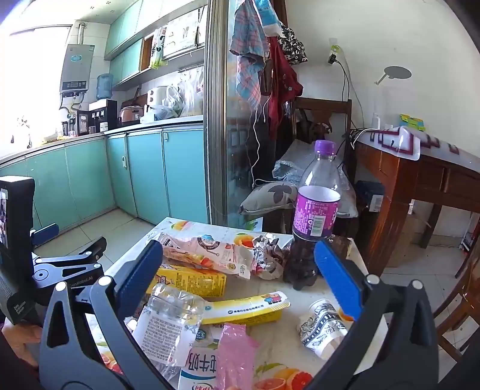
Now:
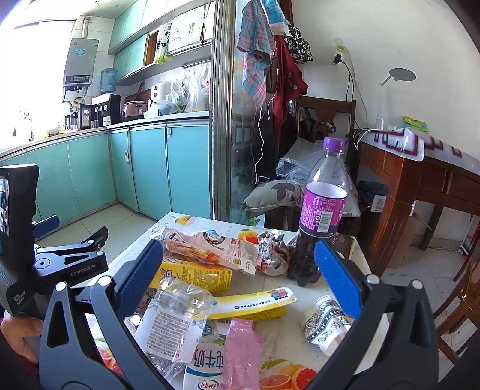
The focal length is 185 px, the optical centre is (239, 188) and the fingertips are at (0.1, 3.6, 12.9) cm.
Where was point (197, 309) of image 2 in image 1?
[190, 314]
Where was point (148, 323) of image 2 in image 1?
[141, 328]
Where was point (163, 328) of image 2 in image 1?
[156, 333]
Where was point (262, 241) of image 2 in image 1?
[257, 245]
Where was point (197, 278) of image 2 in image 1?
[191, 283]
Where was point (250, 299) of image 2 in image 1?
[244, 303]
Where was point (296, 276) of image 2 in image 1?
[291, 280]
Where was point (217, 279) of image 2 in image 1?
[212, 284]
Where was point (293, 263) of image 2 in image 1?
[288, 267]
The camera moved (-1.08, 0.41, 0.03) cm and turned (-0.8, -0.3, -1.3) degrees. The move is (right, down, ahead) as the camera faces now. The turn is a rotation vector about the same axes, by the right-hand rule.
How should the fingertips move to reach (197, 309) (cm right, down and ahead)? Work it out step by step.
Same point in image 1: (190, 314)
Lens distortion: too large to triangulate
Estimated depth ≈ 15.1 cm
Right of the camera ≈ -4.1 cm
Down from the camera ≈ 12.1 cm
From the fingertips = (right, down, depth) - fingertips = (-4.1, 12.1, 15.1) - (0.1, 3.6, 12.9) = (-4.2, 8.5, 2.2) cm
Between the fingers? no
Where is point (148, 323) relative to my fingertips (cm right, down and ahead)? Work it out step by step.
Same point in image 1: (141, 328)
Lens distortion: too large to triangulate
Estimated depth ≈ 11.9 cm
Right of the camera ≈ -8.3 cm
Down from the camera ≈ 12.4 cm
From the fingertips = (right, down, depth) - fingertips = (-8.3, 12.4, 11.9) - (0.1, 3.6, 12.9) = (-8.4, 8.8, -1.0) cm
Between the fingers? no
